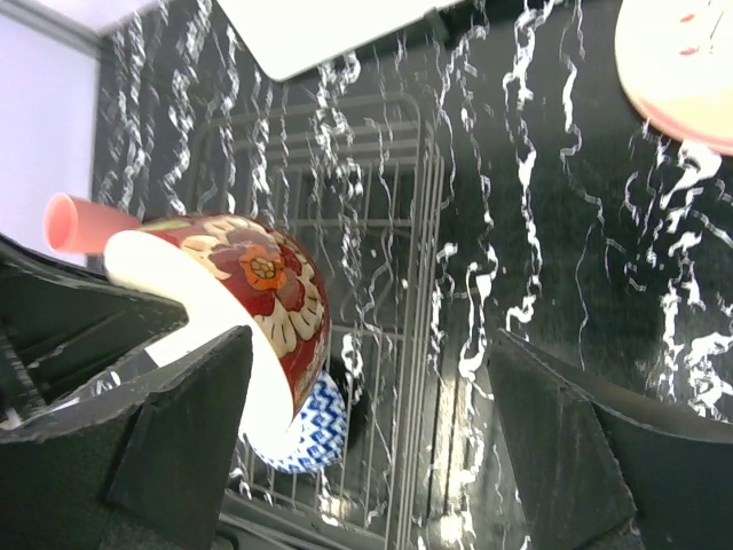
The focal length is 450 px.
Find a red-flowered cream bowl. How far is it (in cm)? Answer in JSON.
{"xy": [235, 272], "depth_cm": 17.2}
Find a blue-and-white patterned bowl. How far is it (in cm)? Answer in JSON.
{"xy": [312, 446], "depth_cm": 42.4}
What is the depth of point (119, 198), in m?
0.71
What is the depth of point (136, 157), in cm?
69.7
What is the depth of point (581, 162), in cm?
37.6
